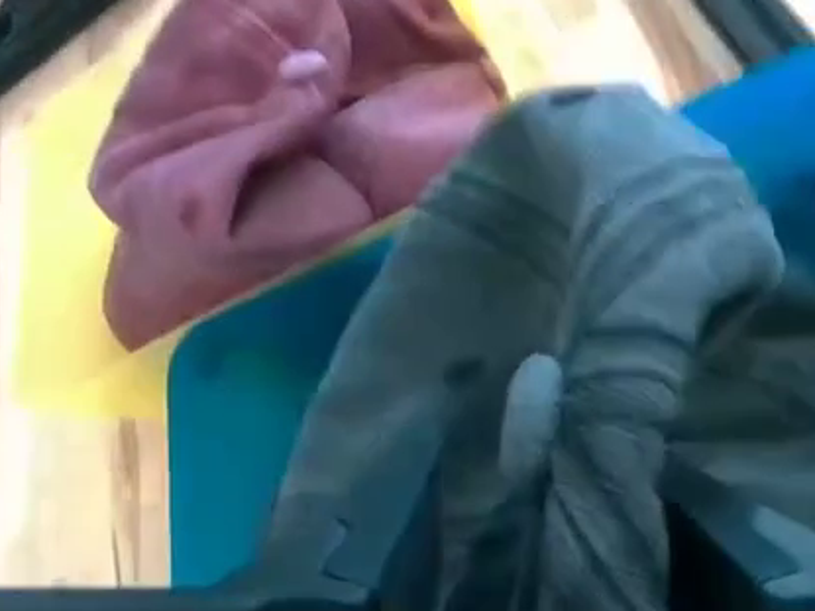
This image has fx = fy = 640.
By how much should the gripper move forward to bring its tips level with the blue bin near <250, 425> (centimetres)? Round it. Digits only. 13
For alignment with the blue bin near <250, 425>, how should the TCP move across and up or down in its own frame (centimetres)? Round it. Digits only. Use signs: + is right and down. [-10, 6]
